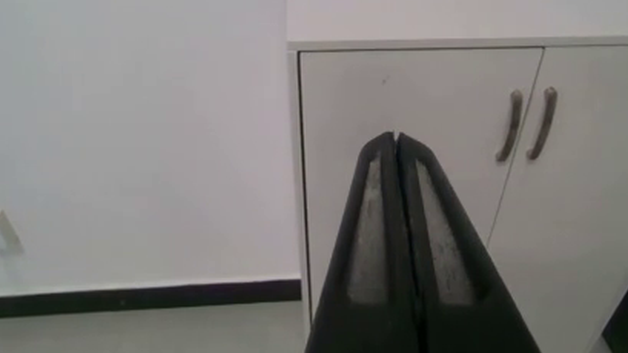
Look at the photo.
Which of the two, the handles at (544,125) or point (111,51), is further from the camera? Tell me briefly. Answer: Farther: point (111,51)
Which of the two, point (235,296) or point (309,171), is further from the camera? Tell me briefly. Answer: Farther: point (235,296)
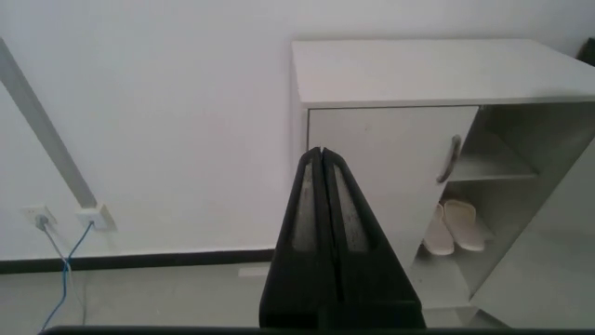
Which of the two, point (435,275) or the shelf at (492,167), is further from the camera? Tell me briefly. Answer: Farther: point (435,275)
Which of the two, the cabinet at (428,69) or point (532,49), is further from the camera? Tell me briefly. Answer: Farther: point (532,49)
